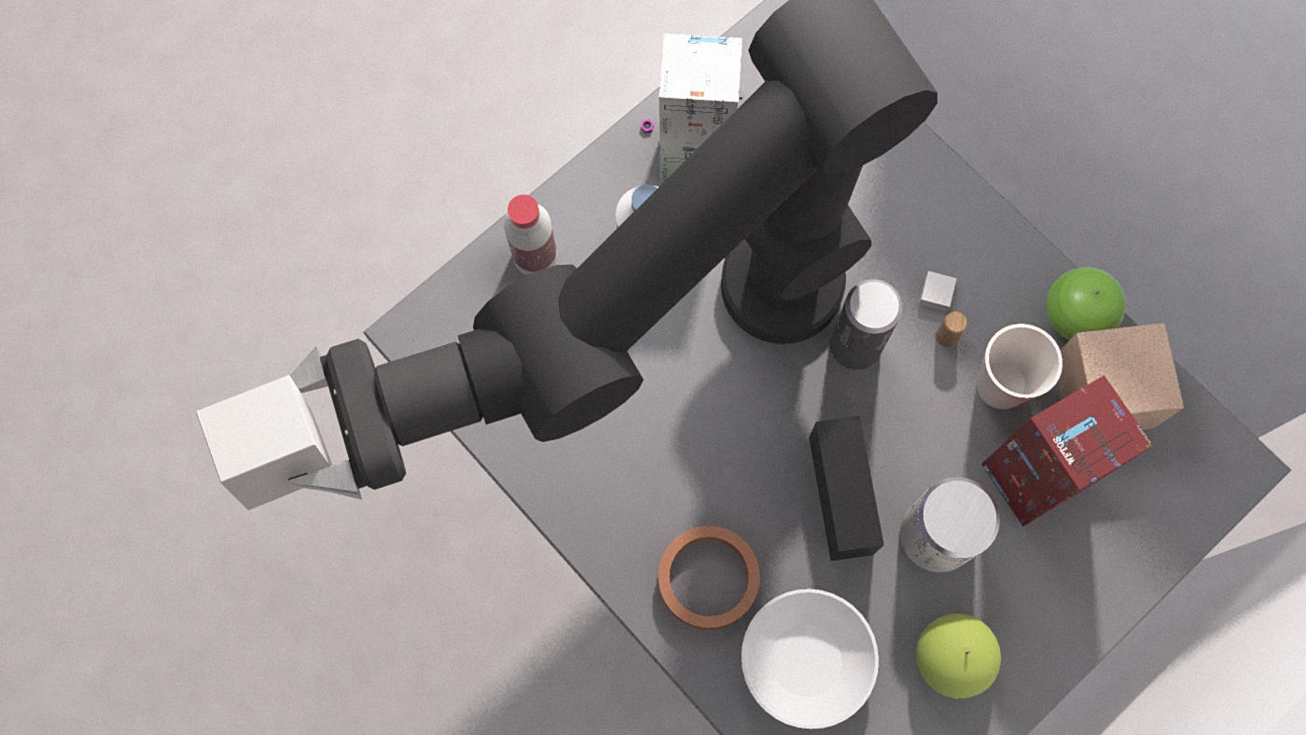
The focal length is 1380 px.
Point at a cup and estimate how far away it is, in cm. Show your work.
Location: (1018, 367)
Opposite edges: (977, 382), (1057, 345)
Apparent size = sqrt((1057 - 977)^2 + (382 - 345)^2) = 88 px
True size: about 8.3 cm
Depth = focal length * true size / apparent size = 1380 * 8.3 / 88 = 130.2 cm
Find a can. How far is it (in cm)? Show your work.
Location: (950, 524)
Opposite edges: (920, 496), (978, 554)
Apparent size = sqrt((978 - 920)^2 + (554 - 496)^2) = 82 px
True size: about 7.2 cm
Depth = focal length * true size / apparent size = 1380 * 7.2 / 82 = 121.2 cm
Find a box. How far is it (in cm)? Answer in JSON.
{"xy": [695, 93], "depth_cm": 126.7}
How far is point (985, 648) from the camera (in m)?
1.256
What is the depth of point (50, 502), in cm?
215.9
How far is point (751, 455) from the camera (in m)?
1.376
